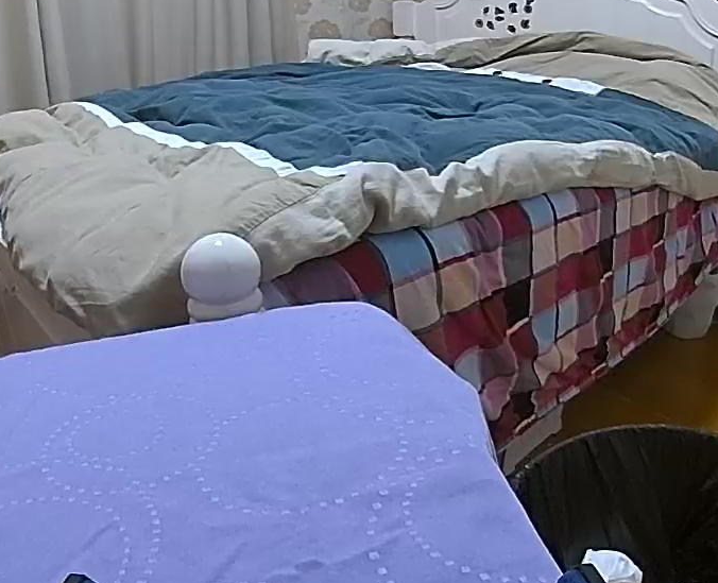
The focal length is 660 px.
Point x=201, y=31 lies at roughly 2260 millimetres from the camera.
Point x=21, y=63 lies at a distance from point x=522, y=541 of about 2065 millimetres.
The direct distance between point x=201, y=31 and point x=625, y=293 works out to 1840 millimetres.
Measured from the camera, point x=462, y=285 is 735 millimetres away.
